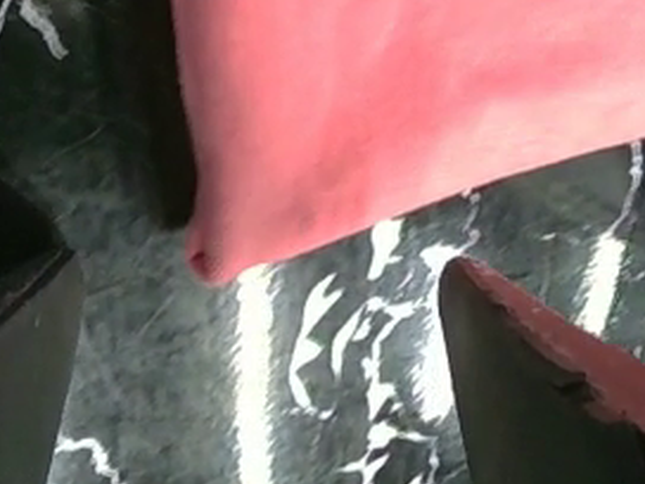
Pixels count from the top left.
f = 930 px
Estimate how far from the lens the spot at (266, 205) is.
~151 mm
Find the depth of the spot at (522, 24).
~159 mm
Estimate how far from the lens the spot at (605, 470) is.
~84 mm
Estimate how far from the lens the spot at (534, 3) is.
~158 mm
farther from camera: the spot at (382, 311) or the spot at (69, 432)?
The spot at (382, 311)
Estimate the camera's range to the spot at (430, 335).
~221 mm
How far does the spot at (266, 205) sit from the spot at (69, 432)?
~58 mm
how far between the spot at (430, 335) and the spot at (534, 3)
~90 mm
